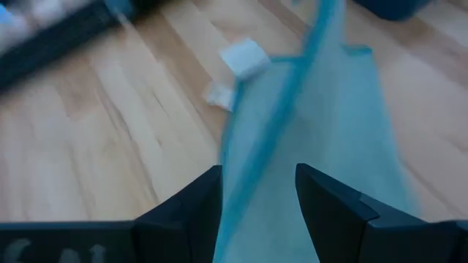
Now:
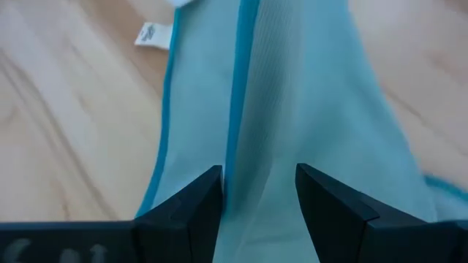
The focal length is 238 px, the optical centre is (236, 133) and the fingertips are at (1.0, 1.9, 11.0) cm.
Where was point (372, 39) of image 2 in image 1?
[399, 118]
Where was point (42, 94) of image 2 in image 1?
[130, 131]
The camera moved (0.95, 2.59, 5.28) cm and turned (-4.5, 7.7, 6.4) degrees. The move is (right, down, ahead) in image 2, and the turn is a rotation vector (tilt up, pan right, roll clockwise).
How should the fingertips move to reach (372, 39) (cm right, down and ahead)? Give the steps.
In image 1: (399, 118)
Lens distortion: small
With the camera's turn undone = (399, 118) rotated by (4.5, -7.7, -6.4) degrees = (354, 86)
Shift in y = 86 - 39 = 47 px
Pixels from centre = 86 - 133 = -47 px
Depth = (focal length × move down - pixels from centre × move ahead) / shift = (238 × 2.59 - (-47) × 5.28) / 47 = (616.42 - (-248.16)) / 47 = 864.58 / 47 = 18.4 cm
Right of the camera ≈ 10.7 cm
Down from the camera ≈ -7.4 cm
Offset = (right, down, depth) - fingertips = (10.7, -7.4, 18.4) - (1.0, 1.9, 11.0) = (9.7, -9.3, 7.4) cm
Would the fingertips close on that exact spot? no
